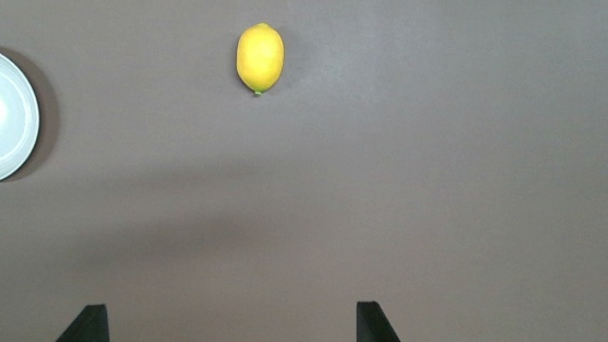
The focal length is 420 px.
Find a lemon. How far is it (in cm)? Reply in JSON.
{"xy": [260, 48], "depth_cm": 53.8}
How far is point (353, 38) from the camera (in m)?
0.597
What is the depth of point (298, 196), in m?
0.623
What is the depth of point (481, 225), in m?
0.624
